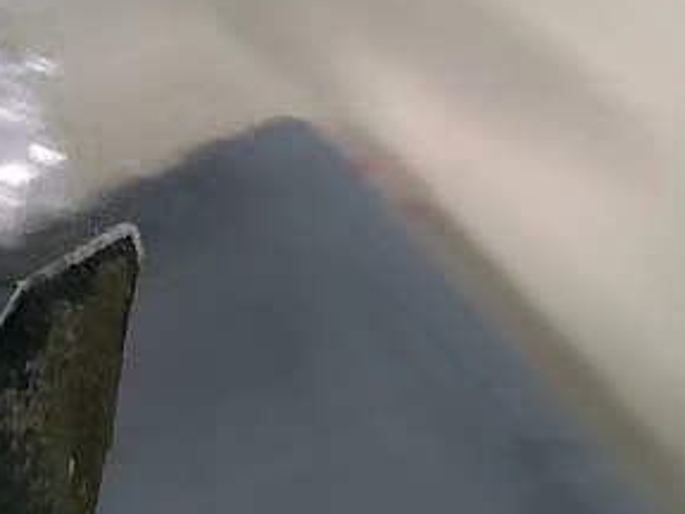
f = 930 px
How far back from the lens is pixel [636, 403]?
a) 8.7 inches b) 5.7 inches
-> a) 8.7 inches
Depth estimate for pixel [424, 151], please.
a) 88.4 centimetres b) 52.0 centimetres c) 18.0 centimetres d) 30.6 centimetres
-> d) 30.6 centimetres
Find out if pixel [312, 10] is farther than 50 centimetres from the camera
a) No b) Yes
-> a) No
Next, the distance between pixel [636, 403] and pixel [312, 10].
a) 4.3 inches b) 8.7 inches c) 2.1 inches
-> b) 8.7 inches
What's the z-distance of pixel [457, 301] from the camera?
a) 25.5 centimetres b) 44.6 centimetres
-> a) 25.5 centimetres
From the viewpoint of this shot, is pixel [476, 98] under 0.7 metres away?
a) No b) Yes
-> b) Yes
